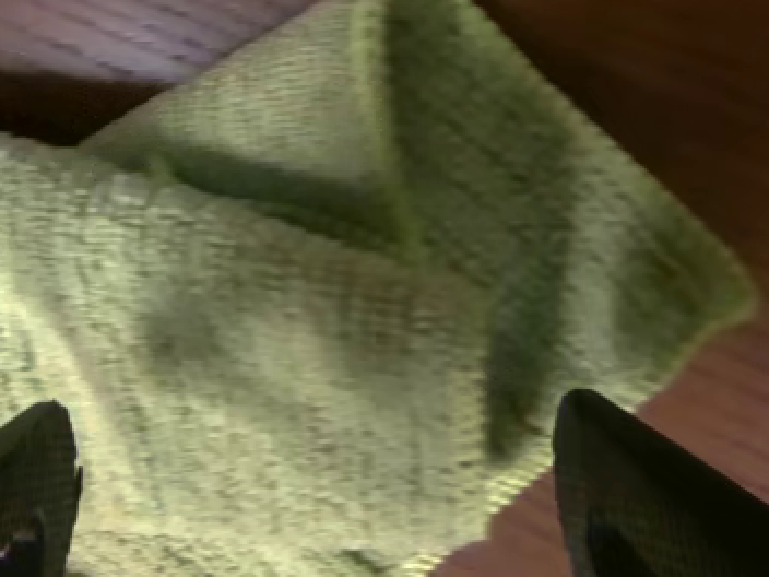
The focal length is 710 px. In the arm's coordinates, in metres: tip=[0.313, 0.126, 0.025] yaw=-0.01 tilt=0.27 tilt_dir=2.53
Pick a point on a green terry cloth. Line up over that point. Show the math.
Green terry cloth: at (309, 280)
Where the gripper would land: (326, 377)
Gap right in the picture ≈ -0.003 m
Gap up in the picture ≈ 0.016 m
Picture right, in the arm's axes = (cos(yaw), sin(yaw)) = (cos(-0.01), sin(-0.01)) = (1.000, -0.010)
Picture up, in the arm's axes = (-sin(yaw), cos(yaw)) = (0.010, 1.000)
Move = gap right × picture right + gap up × picture up = -0.003 × (1.000, -0.010) + 0.016 × (0.010, 1.000) = (-0.003, 0.016) m
New position = tip + move = (0.313, 0.126) + (-0.003, 0.016) = (0.310, 0.142) m
Length of the move = √((-0.003)² + 0.016²) = 0.016 m
Lined up to begin with (within 0.02 m)? 0.016 < 0.02, so yes
